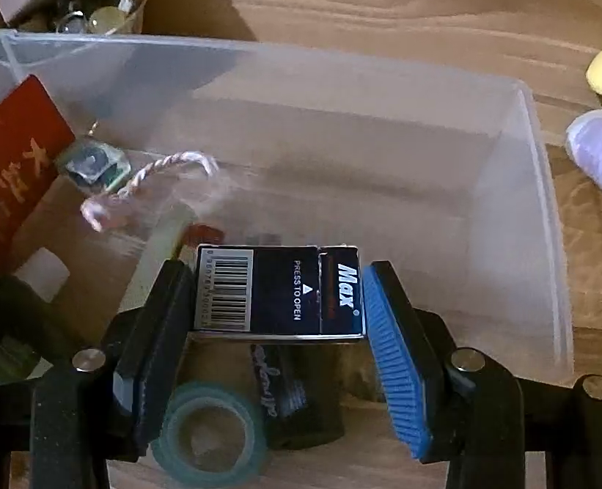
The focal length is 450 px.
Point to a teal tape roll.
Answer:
(209,439)

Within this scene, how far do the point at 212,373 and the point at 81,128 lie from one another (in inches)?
6.30

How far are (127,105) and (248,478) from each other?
0.175m

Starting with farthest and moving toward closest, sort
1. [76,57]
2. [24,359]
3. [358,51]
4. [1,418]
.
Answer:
[358,51] > [76,57] > [24,359] > [1,418]

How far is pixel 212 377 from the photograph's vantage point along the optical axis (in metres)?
0.157

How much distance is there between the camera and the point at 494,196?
0.174 metres

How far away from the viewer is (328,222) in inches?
8.33

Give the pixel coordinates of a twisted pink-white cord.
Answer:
(160, 163)

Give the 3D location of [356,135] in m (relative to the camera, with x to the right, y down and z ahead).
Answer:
(0.025, -0.047, 0.193)

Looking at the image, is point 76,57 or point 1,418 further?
point 76,57

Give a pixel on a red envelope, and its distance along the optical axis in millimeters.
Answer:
[7,175], 188 millimeters

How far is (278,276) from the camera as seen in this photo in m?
0.124

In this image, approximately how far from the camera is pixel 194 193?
0.725ft

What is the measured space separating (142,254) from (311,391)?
93 mm

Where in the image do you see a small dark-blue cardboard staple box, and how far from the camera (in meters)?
(279,294), 0.122 meters

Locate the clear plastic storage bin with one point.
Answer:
(539, 190)

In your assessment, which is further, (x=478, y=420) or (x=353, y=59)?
(x=353, y=59)

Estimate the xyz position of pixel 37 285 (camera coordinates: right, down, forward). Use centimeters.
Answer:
(-11.2, 2.2, 17.1)

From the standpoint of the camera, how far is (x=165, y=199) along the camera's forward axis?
21.8cm

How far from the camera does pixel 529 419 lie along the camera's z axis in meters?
0.073

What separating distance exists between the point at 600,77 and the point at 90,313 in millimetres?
298

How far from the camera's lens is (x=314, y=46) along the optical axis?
0.273 m
